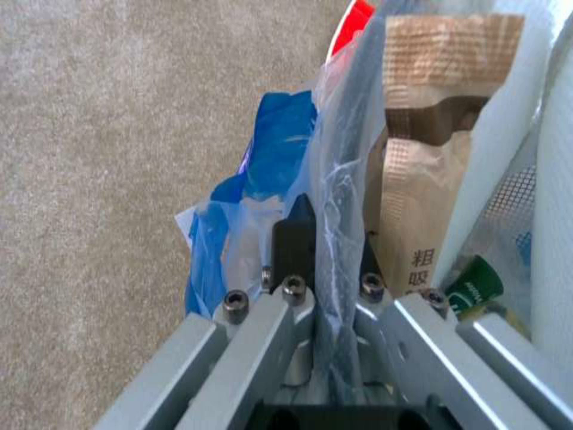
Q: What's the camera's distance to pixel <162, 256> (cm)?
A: 36.8 cm
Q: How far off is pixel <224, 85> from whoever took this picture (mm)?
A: 461 mm
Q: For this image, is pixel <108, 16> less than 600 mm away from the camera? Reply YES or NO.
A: YES
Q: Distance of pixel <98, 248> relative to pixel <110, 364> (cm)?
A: 10.2 cm
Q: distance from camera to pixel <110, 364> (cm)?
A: 32.1 cm
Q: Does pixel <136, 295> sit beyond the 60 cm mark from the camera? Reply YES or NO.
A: NO
